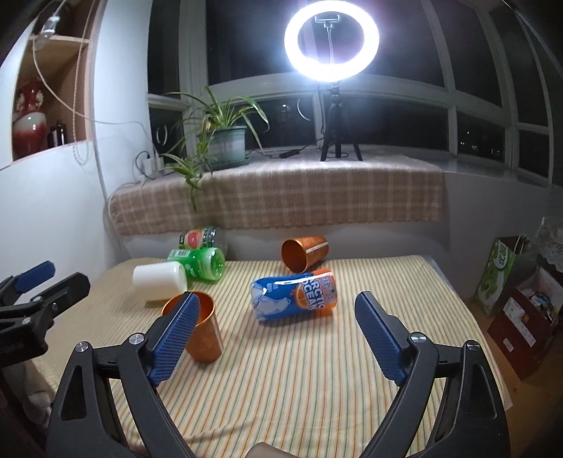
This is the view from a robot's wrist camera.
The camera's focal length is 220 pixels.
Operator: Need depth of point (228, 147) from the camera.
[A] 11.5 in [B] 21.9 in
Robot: [B]
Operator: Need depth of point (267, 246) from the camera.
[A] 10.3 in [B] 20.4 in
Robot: [B]
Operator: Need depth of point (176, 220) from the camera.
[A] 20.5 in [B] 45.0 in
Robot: [A]
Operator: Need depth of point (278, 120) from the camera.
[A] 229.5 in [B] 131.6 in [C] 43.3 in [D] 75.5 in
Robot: [C]
